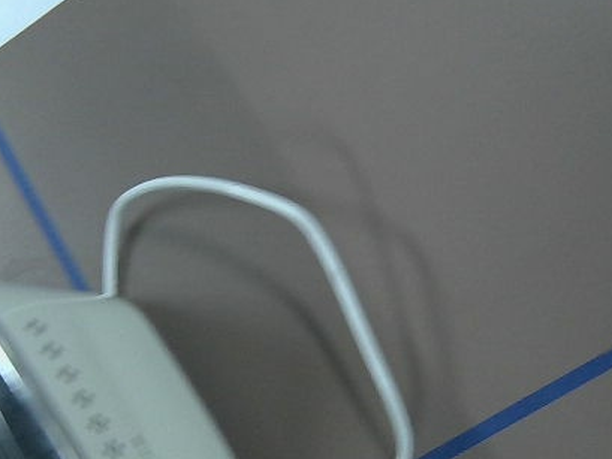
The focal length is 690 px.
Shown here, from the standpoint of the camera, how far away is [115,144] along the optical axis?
49.8 cm

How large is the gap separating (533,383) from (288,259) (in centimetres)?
17.4

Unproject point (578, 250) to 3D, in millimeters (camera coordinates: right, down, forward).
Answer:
(167, 13, 426)

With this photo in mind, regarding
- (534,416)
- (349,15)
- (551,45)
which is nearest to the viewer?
(534,416)

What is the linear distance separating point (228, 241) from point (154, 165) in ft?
0.252

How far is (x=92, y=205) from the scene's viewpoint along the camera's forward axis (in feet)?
1.625

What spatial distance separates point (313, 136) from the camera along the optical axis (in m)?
0.470

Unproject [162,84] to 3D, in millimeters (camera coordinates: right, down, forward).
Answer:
(-101, -101, 497)

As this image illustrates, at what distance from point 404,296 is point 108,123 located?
242mm

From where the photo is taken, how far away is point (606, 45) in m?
0.440

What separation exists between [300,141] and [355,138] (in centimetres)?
3.7

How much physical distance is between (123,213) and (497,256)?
0.255 m

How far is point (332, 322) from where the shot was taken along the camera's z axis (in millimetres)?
450

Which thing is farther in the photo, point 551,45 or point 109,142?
point 109,142

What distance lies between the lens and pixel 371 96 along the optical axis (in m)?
0.466

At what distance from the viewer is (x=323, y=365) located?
44.7 centimetres

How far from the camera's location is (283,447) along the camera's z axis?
0.445 metres

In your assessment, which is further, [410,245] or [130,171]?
[130,171]

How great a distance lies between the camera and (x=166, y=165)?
48.8 cm

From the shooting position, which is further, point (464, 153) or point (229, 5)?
point (229, 5)

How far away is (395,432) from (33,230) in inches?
11.48

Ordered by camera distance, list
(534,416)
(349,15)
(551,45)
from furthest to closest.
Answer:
(349,15)
(551,45)
(534,416)

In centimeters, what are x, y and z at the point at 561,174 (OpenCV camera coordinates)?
(15.9, -3.4, 43.4)
